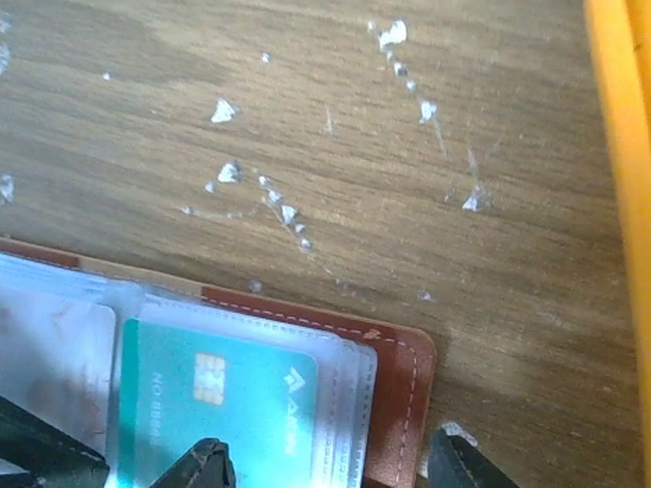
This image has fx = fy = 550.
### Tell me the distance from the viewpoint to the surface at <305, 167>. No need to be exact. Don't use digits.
thirteen centimetres

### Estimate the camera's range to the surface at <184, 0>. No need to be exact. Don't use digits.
fourteen centimetres

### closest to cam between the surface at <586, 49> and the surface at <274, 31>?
the surface at <586, 49>

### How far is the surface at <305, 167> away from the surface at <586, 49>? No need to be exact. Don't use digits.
six centimetres

